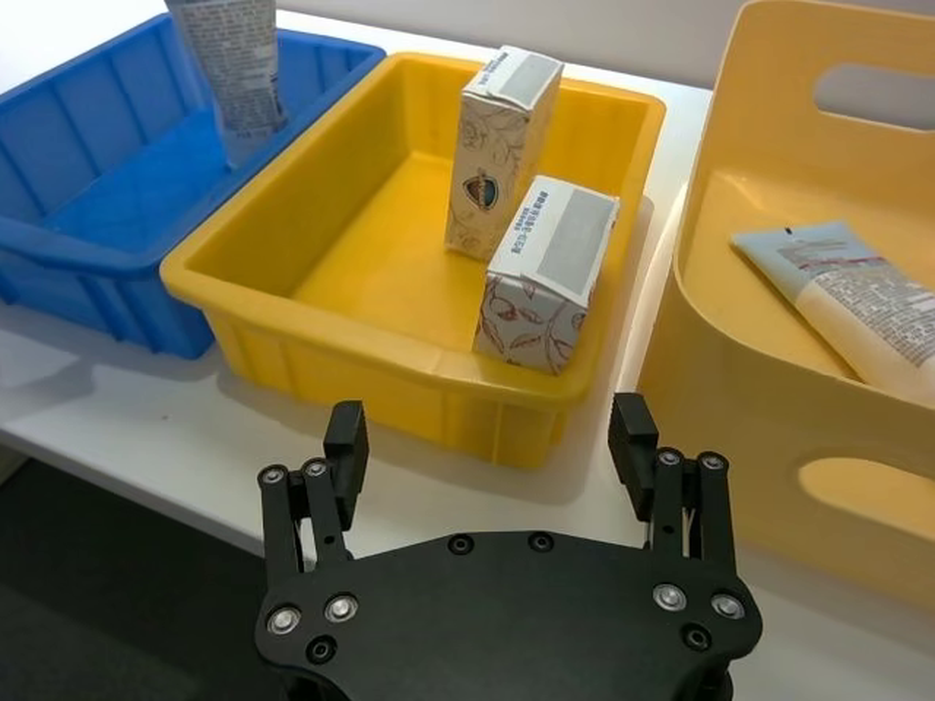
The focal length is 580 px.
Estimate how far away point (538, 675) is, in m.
0.097
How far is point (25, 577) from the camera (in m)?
0.888
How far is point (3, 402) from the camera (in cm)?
27.1
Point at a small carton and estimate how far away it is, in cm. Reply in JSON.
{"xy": [507, 101], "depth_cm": 25.5}
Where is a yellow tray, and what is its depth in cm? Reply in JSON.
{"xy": [326, 284], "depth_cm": 32.1}
